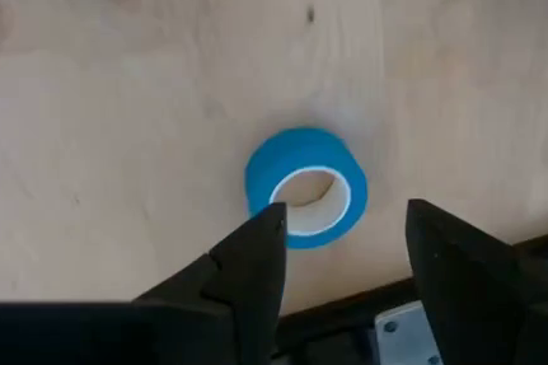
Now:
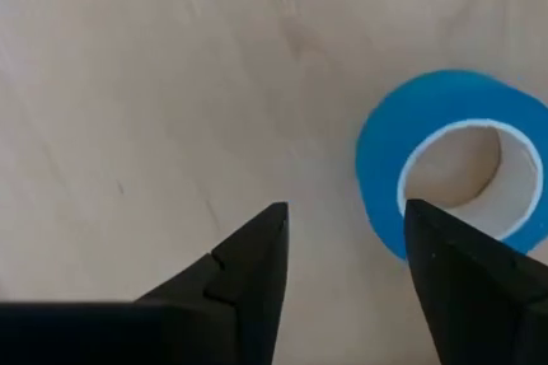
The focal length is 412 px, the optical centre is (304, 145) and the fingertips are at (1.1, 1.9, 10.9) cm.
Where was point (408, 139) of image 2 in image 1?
[280, 172]
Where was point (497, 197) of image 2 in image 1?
[325, 206]
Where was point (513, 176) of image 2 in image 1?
[331, 195]
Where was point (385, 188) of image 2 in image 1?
[263, 200]
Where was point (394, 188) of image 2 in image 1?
[268, 200]
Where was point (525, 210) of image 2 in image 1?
[339, 215]
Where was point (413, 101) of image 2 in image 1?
[284, 150]
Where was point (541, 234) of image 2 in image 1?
[346, 228]
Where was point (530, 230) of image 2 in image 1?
[341, 226]
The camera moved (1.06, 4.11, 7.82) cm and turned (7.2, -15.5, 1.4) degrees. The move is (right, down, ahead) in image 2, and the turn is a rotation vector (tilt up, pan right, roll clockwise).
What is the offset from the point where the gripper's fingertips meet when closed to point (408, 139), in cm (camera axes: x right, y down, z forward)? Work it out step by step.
In image 1: (280, 172)
Lens distortion: small
With the camera's turn undone = (280, 172) rotated by (-7.2, 15.5, -1.4) degrees = (395, 225)
Disparity in y = 225 - 139 = 86 px
Pixels from centre = 225 - 145 = 80 px
Depth = (focal length * move down - pixels from centre * move ahead) / disparity = (412 * 4.11 - 80 * 7.82) / 86 = (1693.32 - 625.6) / 86 = 1067.72 / 86 = 12.4 cm
Right of the camera = (x - centre x) * depth / focal length = (408 - 304) * 12.4 / 412 = 3.1 cm
Down from the camera = (y - centre y) * depth / focal length = (139 - 145) * 12.4 / 412 = -0.2 cm
Offset = (right, down, depth) - fingertips = (3.1, -0.2, 12.4) - (1.1, 1.9, 10.9) = (2.0, -2.1, 1.5) cm
Between the fingers? no
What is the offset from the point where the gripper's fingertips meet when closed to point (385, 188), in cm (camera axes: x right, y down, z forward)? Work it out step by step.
In image 1: (263, 200)
Lens distortion: small
With the camera's turn undone = (263, 200) rotated by (-7.2, 15.5, -1.4) degrees = (378, 255)
Disparity in y = 255 - 188 = 67 px
Pixels from centre = 255 - 145 = 110 px
Depth = (focal length * move down - pixels from centre * move ahead) / disparity = (412 * 4.11 - 110 * 7.82) / 67 = (1693.32 - 860.2) / 67 = 833.12 / 67 = 12.4 cm
Right of the camera = (x - centre x) * depth / focal length = (385 - 304) * 12.4 / 412 = 2.4 cm
Down from the camera = (y - centre y) * depth / focal length = (188 - 145) * 12.4 / 412 = 1.3 cm
Offset = (right, down, depth) - fingertips = (2.4, 1.3, 12.4) - (1.1, 1.9, 10.9) = (1.3, -0.6, 1.5) cm
Between the fingers? no
